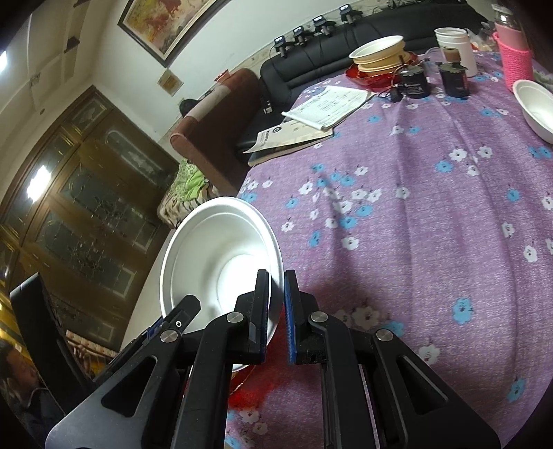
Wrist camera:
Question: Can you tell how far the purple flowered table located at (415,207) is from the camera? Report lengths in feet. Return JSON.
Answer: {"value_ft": 0.7}

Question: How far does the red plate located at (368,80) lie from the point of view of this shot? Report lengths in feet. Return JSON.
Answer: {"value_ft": 1.1}

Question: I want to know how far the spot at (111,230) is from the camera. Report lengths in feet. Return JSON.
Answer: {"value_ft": 7.5}

